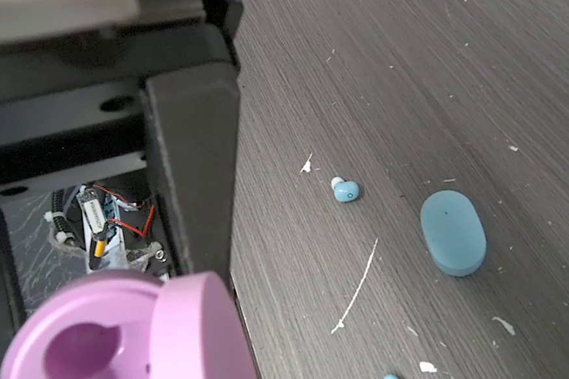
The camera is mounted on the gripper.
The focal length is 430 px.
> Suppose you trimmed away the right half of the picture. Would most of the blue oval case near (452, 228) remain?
no
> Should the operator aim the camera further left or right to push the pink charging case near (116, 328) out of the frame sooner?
right
